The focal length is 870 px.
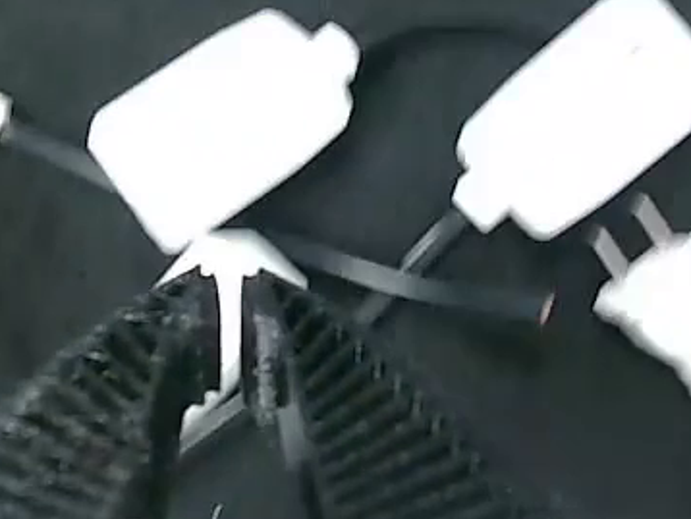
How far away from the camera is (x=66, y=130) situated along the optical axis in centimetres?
19.5

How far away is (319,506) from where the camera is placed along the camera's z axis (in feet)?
0.306

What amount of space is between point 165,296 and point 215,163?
0.184 feet

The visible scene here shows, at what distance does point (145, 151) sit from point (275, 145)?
26mm

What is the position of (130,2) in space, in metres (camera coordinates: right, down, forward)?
(-0.049, -0.058, 0.194)

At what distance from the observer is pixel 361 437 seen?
0.327ft

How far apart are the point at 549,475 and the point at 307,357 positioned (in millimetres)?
111

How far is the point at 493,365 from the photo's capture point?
0.204 m

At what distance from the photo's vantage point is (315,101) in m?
0.178

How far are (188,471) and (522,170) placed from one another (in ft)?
0.329

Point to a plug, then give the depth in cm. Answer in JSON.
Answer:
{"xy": [672, 303], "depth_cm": 19.7}

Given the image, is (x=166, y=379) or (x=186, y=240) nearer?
(x=166, y=379)

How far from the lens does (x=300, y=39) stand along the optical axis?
0.588ft

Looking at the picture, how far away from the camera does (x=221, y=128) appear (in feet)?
0.571

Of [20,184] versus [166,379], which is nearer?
[166,379]

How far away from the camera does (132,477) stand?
0.302ft

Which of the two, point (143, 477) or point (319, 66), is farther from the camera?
point (319, 66)

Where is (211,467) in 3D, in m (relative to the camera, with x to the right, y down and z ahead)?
(-0.031, 0.047, 0.203)
